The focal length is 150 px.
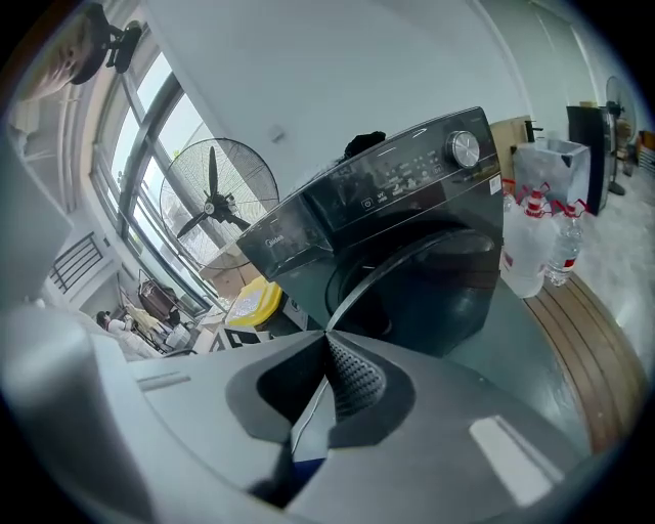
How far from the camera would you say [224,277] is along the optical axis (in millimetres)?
1268

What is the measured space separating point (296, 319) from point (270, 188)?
730 millimetres

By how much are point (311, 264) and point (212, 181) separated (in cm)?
83.8

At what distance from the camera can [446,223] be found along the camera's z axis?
25.4 cm

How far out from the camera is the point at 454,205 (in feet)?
0.77

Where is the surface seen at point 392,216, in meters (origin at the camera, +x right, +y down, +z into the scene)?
(0.116, -0.072, 0.260)

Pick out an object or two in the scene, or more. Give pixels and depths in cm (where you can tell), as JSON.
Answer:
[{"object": "round silver knob", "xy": [462, 149]}, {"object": "plastic bottles", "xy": [532, 251]}, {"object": "black standing fan", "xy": [215, 194], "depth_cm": 74.1}, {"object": "washing machine", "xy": [410, 194], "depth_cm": 23.7}]

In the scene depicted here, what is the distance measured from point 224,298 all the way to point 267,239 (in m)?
1.46

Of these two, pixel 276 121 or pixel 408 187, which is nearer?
pixel 408 187

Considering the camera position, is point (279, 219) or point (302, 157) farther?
point (302, 157)

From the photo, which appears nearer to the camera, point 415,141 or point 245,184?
point 415,141

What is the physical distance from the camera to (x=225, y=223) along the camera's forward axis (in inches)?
36.87

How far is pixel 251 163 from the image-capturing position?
728 millimetres

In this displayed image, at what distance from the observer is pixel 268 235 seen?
29.7 cm

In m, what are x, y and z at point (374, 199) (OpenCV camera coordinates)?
(0.079, -0.098, 0.248)

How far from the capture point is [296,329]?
0.76 m

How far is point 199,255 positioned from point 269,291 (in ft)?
6.26

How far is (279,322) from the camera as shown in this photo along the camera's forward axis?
0.70m
